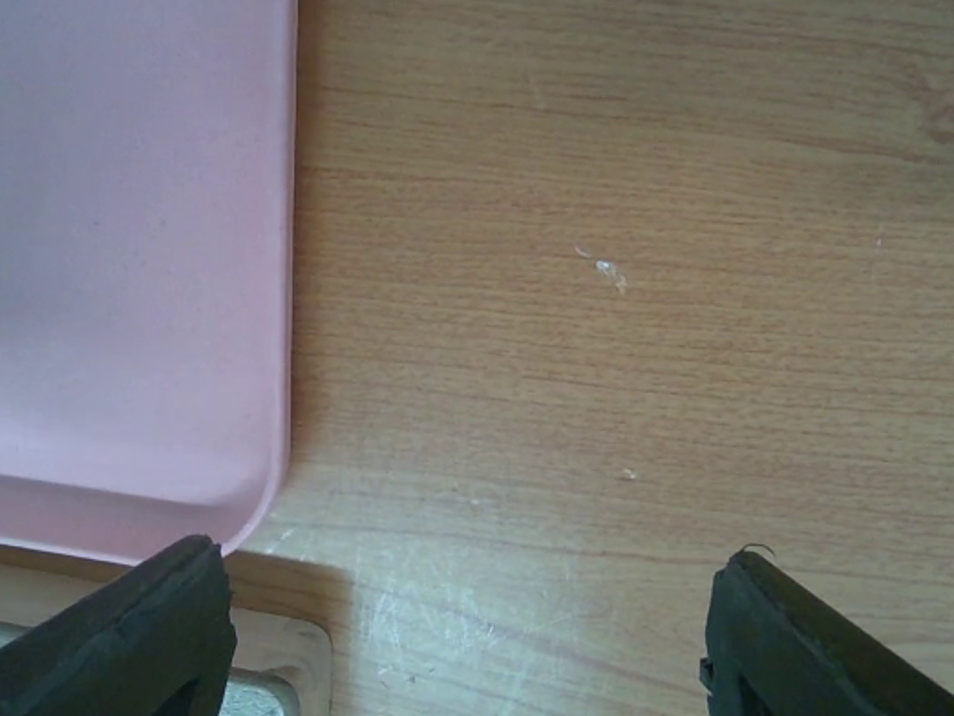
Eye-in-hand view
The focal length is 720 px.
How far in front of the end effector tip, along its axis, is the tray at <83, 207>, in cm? 9.2 centimeters
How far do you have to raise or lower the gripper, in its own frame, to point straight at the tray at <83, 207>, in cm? 2.6 centimeters up
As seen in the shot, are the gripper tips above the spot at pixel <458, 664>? yes
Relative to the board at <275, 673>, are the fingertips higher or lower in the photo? higher
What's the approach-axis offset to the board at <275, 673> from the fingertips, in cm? 4.2 centimeters
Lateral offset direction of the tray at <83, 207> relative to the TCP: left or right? left
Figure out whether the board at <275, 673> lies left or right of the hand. left
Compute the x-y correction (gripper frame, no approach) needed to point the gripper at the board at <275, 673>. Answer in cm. 4.6 centimeters to the left / 7.1 centimeters down
